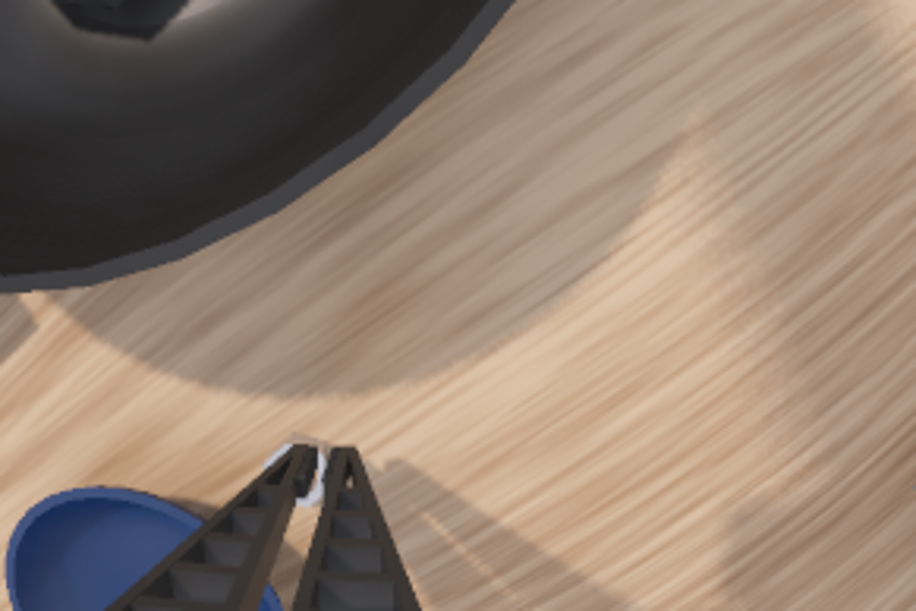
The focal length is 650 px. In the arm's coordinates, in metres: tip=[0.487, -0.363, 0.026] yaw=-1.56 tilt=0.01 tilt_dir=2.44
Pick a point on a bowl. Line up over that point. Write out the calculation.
Bowl: at (102, 562)
Going straight down, the gripper lands at: (335, 426)
Error right in the picture ≈ -0.073 m
Error up in the picture ≈ -0.045 m
Picture right, in the arm's axes = (cos(yaw), sin(yaw)) = (cos(-1.56), sin(-1.56)) = (0.011, -1.000)
Picture up, in the arm's axes = (-sin(yaw), cos(yaw)) = (1.000, 0.011)
Move = error right × picture right + error up × picture up = -0.073 × (0.011, -1.000) + (-0.045) × (1.000, 0.011) = (-0.046, 0.073) m
Goal = tip + move = (0.487, -0.363) + (-0.046, 0.073) = (0.441, -0.290) m
Length of the move = √((-0.046)² + 0.073²) = 0.086 m
Lined up to begin with (within 0.02 m)? 0.086 ≥ 0.02, so no
